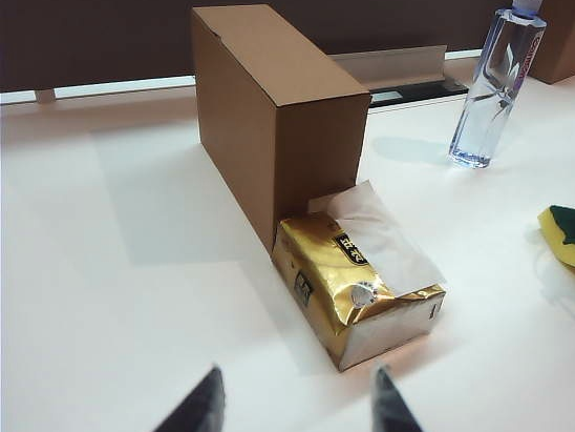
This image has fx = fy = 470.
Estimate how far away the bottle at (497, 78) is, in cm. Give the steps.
Real size ≈ 5.8 cm
Edge pixels: (476, 70), (519, 86)
Apparent size = √((519 - 476)² + (86 - 70)²) = 46 px
Depth = focal length × real size / apparent size = 470 × 5.8 / 46 = 59.3 cm
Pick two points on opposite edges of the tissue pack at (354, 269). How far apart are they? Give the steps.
Real size ≈ 13.8 cm
Edge pixels: (320, 212), (399, 345)
Apparent size = √((399 - 320)² + (345 - 212)²) = 155 px
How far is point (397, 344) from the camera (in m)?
0.415
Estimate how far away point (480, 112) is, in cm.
63.8
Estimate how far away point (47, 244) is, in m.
0.451
